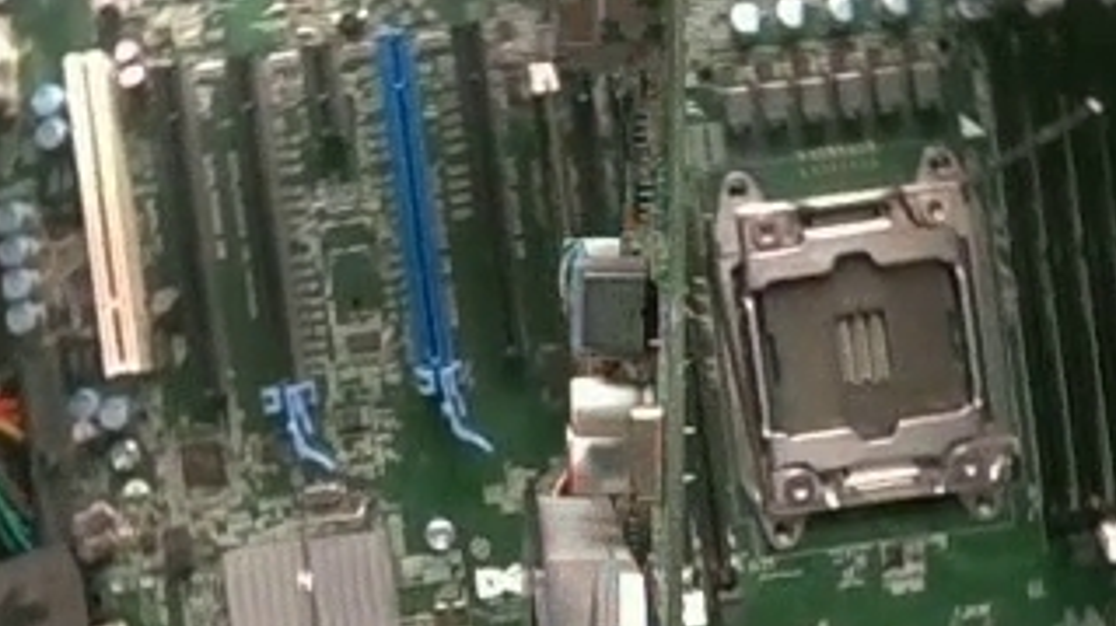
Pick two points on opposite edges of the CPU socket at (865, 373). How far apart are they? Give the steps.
True size ≈ 8.3 cm
Edge pixels: (843, 194), (881, 500)
Apparent size = sqrt((881 - 843)^2 + (500 - 194)^2) = 308 px
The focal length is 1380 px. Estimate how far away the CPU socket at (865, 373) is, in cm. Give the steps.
Distance = focal length * true size / apparent size = 1380 * 8.3 / 308 = 37.2 cm
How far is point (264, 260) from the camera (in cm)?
37.4
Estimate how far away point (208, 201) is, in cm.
37.6
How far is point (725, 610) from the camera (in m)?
0.365
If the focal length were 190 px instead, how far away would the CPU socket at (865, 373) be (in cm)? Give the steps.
Distance = focal length * true size / apparent size = 190 * 8.3 / 308 = 5.1 cm
